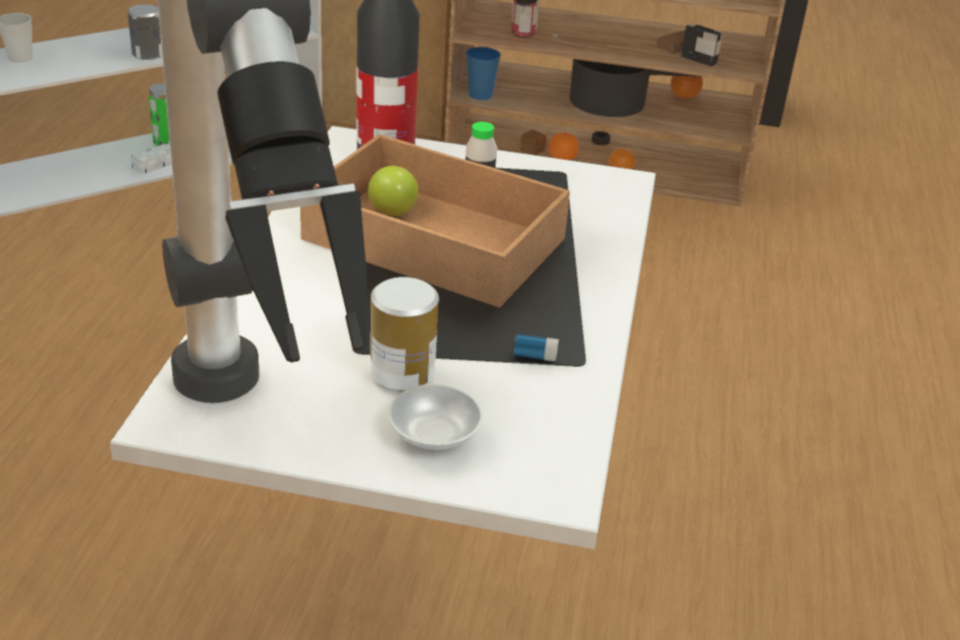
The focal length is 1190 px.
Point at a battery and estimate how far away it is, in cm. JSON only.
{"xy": [536, 347], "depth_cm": 139.9}
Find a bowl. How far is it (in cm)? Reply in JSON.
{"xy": [435, 416], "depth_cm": 131.4}
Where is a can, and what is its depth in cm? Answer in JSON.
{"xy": [403, 333], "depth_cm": 129.9}
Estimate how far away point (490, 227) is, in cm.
165.5
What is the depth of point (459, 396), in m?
1.316
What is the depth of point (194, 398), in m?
1.309
